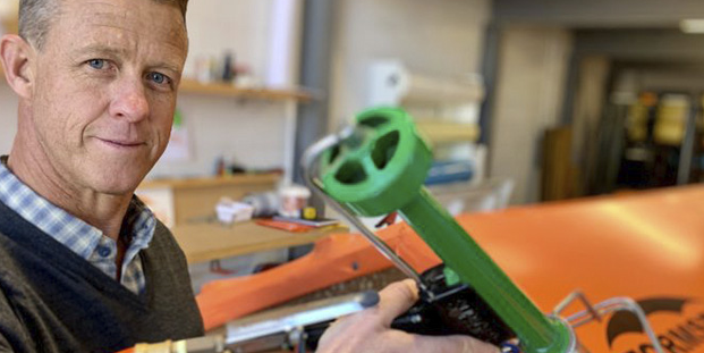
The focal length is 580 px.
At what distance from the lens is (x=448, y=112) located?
16.6ft

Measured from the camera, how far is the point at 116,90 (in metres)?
0.51

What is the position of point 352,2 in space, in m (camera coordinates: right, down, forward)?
(0.00, -1.19, 4.04)

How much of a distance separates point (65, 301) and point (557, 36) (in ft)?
24.5

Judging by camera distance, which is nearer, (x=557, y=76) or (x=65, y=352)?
(x=65, y=352)

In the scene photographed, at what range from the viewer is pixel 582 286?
1300mm

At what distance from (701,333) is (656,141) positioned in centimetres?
930

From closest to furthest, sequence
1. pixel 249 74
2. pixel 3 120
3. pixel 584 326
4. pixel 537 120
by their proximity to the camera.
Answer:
pixel 3 120 → pixel 584 326 → pixel 249 74 → pixel 537 120

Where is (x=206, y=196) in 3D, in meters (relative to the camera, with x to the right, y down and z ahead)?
(-0.29, 0.04, 1.17)

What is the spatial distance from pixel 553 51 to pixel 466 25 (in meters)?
2.38

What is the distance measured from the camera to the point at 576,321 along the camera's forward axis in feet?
3.29

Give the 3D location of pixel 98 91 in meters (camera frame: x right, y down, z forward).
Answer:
(-0.22, -0.07, 0.50)

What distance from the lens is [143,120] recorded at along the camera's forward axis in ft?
1.69

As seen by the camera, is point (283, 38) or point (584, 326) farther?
point (283, 38)

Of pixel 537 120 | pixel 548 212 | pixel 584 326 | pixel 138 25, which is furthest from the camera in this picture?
pixel 537 120

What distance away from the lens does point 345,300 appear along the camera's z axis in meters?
0.52

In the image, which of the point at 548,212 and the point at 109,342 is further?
the point at 548,212

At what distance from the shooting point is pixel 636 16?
4.92 m

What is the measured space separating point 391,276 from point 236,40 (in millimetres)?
2396

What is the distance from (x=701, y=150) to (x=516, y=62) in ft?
15.5

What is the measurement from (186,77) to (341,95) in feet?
5.44

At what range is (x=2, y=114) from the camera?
2.90ft

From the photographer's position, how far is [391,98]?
13.5ft
